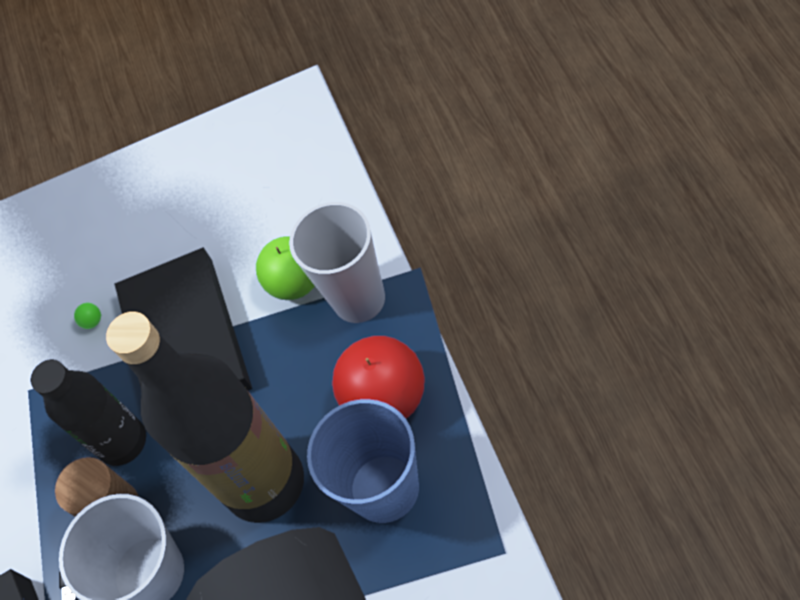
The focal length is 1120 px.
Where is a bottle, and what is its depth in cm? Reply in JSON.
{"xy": [89, 412], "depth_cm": 93.9}
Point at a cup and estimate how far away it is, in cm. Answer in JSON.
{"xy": [366, 459], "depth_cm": 97.6}
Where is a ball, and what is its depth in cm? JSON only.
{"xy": [87, 315], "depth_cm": 108.6}
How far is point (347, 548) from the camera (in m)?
0.951
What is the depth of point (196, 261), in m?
1.085
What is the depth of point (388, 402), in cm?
94.2
